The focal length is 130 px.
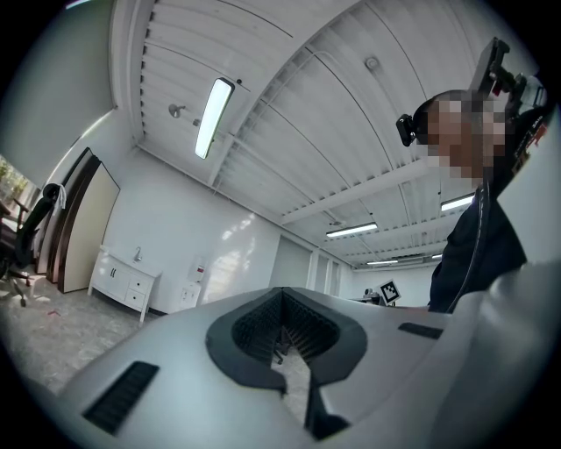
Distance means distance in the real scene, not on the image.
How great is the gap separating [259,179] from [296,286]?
3.188m

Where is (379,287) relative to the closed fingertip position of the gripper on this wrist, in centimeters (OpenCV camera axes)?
(28.6, 13.4, 20.8)

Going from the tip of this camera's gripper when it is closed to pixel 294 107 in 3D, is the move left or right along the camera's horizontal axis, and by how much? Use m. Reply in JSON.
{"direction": "right", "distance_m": 0.149}

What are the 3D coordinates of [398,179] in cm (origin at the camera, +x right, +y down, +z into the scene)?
(162.1, -62.0, 142.0)

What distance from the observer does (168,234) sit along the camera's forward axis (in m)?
2.034

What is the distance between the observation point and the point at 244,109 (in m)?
1.141

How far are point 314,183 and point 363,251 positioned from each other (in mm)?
3844

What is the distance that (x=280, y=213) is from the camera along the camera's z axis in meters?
3.376

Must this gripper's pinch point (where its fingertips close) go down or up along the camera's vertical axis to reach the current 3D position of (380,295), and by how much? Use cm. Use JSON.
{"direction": "down", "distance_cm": 15.2}

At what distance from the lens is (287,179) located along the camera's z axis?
2.250 meters

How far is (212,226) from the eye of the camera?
260.3cm

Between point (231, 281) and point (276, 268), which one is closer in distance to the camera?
point (231, 281)

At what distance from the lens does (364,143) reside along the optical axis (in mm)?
1340

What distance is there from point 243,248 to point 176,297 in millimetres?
1685

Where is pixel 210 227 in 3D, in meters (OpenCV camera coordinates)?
(-1.461, 0.071, 2.574)

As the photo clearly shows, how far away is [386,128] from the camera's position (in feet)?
3.529

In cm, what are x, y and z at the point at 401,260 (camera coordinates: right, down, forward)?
(487.9, 149.5, 418.4)

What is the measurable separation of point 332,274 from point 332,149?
4.846 m

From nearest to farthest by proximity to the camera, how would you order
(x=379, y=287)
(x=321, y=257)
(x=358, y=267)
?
(x=379, y=287), (x=321, y=257), (x=358, y=267)

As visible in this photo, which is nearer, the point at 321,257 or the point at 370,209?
the point at 370,209

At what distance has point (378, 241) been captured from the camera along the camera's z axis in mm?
3554

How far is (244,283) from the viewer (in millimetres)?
2737

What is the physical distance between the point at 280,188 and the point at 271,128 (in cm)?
116.8

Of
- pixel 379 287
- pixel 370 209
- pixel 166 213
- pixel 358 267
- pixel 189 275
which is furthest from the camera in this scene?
pixel 358 267

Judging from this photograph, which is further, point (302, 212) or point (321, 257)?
point (321, 257)

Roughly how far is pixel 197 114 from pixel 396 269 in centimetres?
772.2

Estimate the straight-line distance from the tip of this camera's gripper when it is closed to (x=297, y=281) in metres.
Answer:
4.151
